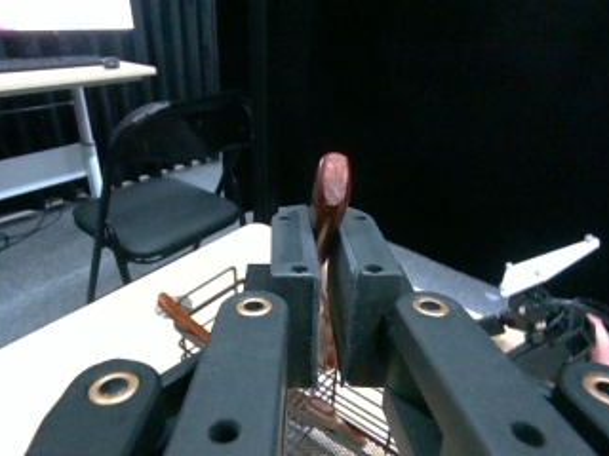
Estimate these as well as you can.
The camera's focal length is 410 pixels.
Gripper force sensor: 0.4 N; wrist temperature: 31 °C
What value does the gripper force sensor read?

The gripper force sensor reads 0.4 N.

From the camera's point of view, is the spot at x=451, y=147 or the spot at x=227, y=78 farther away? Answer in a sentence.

That would be the spot at x=227, y=78.

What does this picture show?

A dark robotic gripper holds a reddish-brown wooden object above a wire rack on a white table, with a black chair and dark curtains in the background.

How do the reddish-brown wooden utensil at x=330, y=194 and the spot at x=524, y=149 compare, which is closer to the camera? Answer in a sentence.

The reddish-brown wooden utensil at x=330, y=194 is closer.

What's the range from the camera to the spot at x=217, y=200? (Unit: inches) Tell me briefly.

Maybe 46.9 in.

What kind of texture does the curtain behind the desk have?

It has vertical folds or pleats.

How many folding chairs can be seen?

There is one folding chair.

